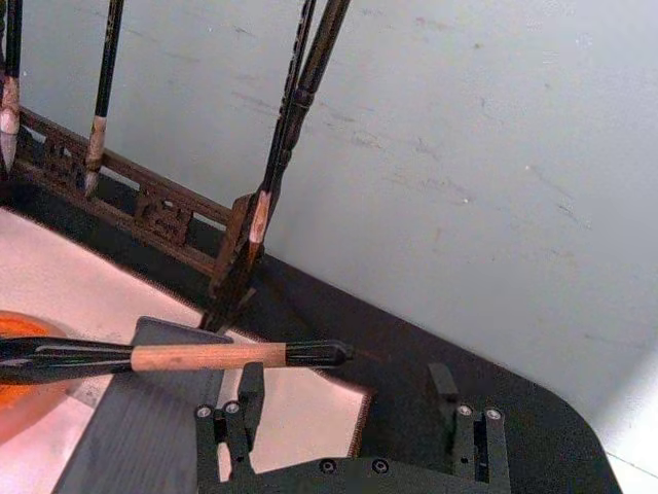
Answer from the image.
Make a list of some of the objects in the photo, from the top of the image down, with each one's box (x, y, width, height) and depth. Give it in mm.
1. calligraphy brush: [84, 0, 40, 198]; 301 mm
2. calligraphy brush: [249, 0, 67, 263]; 280 mm
3. brown wooden brush rack: [0, 0, 350, 331]; 319 mm
4. pink desk mat: [0, 208, 370, 286]; 299 mm
5. dark gray rectangular tray: [53, 317, 178, 177]; 205 mm
6. calligraphy brush: [0, 334, 354, 51]; 207 mm

